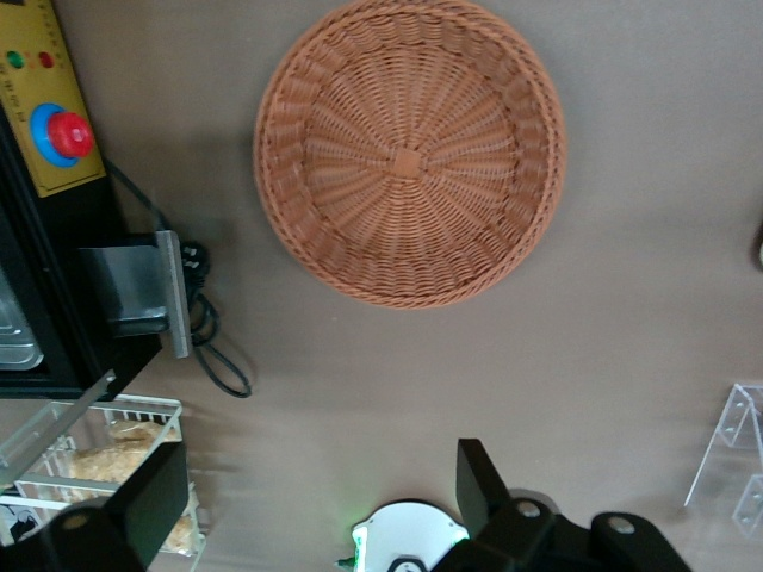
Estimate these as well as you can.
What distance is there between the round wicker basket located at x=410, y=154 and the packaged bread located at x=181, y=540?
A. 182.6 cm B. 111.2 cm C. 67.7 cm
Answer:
C. 67.7 cm
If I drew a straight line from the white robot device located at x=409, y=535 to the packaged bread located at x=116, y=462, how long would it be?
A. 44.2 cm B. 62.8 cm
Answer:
A. 44.2 cm
